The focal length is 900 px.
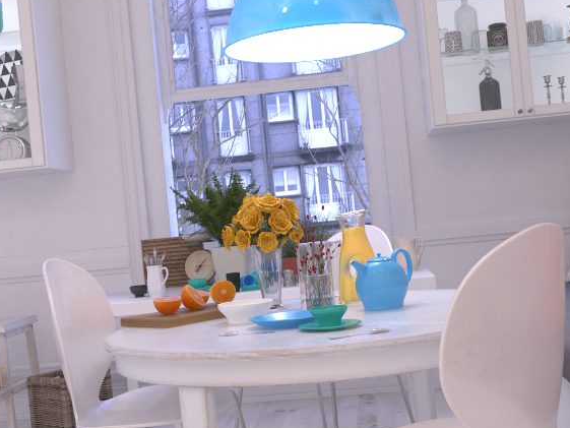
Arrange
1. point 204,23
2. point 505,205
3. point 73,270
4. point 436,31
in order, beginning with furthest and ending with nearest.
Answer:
1. point 204,23
2. point 505,205
3. point 436,31
4. point 73,270

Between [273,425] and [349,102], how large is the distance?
14.4 feet

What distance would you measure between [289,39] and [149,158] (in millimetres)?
1789

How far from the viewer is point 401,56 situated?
176 inches

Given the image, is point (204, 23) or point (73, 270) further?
point (204, 23)

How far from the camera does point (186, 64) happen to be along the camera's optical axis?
15.5 feet

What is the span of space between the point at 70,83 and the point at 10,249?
909 mm

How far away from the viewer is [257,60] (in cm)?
296

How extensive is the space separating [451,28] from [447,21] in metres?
0.04

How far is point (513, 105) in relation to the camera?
13.2 ft

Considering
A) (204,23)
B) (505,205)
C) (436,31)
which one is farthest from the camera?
(204,23)

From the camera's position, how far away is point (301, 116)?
786 cm

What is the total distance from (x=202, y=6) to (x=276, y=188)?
3.31 meters

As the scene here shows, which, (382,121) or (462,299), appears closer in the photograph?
(462,299)

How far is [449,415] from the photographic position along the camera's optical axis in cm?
381

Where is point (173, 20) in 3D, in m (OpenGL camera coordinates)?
(-0.59, 1.01, -4.72)

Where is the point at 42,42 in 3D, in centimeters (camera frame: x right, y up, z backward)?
(-117, 82, -432)

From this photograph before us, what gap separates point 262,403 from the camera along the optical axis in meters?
4.43

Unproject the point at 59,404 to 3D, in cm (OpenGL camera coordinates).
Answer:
(-102, -86, -408)

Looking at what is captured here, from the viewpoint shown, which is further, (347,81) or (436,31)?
(347,81)

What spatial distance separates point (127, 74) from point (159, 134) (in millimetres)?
342

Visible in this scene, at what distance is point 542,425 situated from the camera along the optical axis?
1.47 m

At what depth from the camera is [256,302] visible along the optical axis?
244 centimetres
